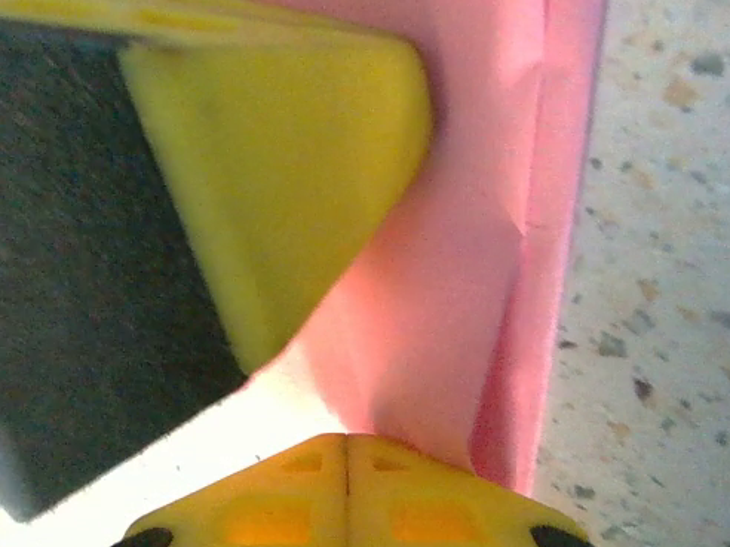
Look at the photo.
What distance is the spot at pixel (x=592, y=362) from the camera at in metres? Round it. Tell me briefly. Approximately 0.07 metres.
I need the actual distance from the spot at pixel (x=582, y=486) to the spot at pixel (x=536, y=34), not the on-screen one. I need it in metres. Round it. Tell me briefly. approx 0.06 metres
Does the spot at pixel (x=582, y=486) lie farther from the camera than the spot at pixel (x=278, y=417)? no
